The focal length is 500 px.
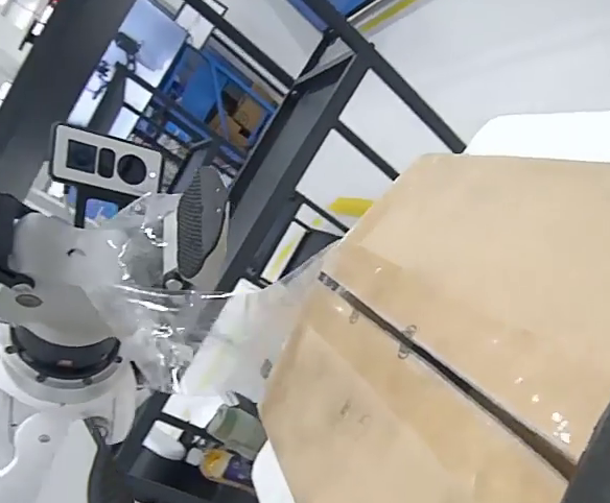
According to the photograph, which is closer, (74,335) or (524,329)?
(524,329)

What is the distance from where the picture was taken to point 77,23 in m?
0.716

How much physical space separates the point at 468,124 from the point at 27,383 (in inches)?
75.43

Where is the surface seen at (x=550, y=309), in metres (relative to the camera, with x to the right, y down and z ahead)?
(0.097, 0.023, 0.195)

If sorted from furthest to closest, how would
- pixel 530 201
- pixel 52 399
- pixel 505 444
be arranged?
pixel 52 399
pixel 530 201
pixel 505 444

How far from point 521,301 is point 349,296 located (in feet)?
0.515

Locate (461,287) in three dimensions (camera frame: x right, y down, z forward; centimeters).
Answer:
(7.6, 2.0, 25.3)

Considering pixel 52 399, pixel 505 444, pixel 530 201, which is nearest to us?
pixel 505 444

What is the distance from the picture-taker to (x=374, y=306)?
313 mm

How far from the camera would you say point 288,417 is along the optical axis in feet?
1.111

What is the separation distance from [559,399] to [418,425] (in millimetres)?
77

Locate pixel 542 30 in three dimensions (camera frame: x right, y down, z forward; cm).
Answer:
(86.6, -81.1, 195.9)

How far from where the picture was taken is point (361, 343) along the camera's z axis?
0.307 m

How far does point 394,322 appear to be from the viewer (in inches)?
11.18

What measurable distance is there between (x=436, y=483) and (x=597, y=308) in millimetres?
98

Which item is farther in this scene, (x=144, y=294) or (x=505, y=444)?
(x=144, y=294)

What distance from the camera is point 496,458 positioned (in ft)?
0.583

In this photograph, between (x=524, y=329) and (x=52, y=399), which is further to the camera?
(x=52, y=399)

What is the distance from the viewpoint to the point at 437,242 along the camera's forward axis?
29.7 cm

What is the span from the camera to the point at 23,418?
1.160ft

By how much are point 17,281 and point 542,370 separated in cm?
24.7

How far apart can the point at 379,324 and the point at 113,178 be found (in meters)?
0.187

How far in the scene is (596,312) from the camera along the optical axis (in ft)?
0.577
